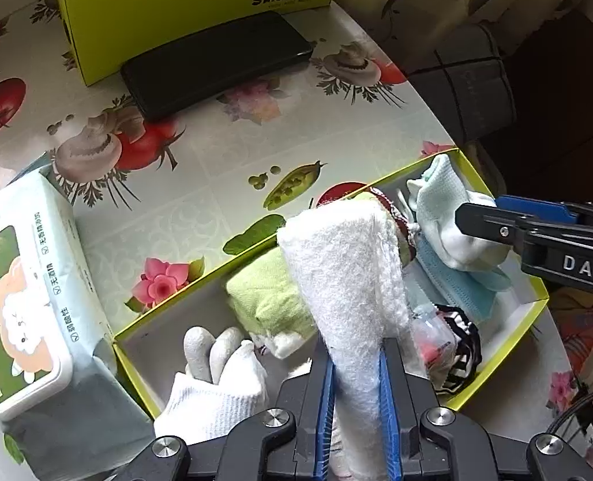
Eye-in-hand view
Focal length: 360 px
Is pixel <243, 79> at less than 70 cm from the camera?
Yep.

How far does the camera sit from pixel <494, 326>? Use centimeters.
About 25.3 cm.

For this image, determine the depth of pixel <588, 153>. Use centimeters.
About 64.1 cm.

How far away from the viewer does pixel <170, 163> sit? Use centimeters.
About 24.4 cm.

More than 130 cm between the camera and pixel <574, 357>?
Nope.

